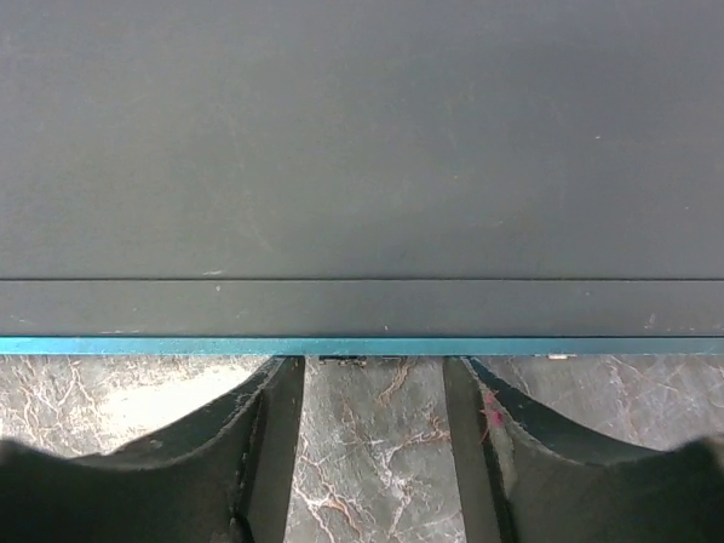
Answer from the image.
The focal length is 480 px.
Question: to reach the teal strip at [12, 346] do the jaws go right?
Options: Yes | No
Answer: No

